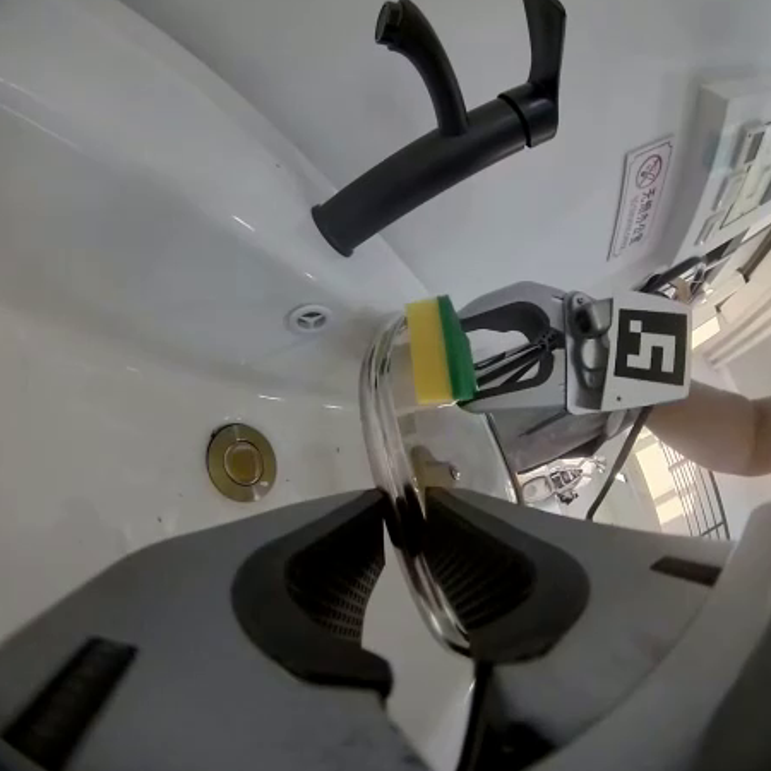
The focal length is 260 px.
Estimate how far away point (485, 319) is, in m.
0.24
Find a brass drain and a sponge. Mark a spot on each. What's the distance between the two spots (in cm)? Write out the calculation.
Brass drain: pixel (239, 454), depth: about 17.2 cm
Sponge: pixel (444, 377), depth: about 17.0 cm
Gap across the image: about 16.5 cm
Depth gap = 17.2 - 17.0 = 0.2 cm
Total distance = sqrt(gap across the image^2 + depth gap^2) = sqrt(16.5^2 + 0.2^2) = 16.5 cm
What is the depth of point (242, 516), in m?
0.15
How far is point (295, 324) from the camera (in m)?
0.17
